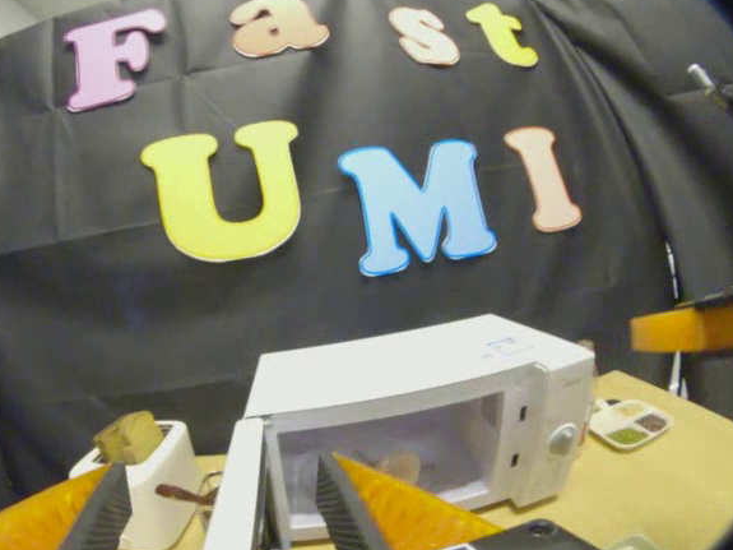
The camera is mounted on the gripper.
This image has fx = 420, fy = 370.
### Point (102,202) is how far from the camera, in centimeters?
Approx. 73.0 cm

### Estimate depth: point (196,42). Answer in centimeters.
Approx. 86.3 cm

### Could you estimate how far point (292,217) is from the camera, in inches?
Approx. 34.5 in

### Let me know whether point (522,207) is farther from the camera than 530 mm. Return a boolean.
True

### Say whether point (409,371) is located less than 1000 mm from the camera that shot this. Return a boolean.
True

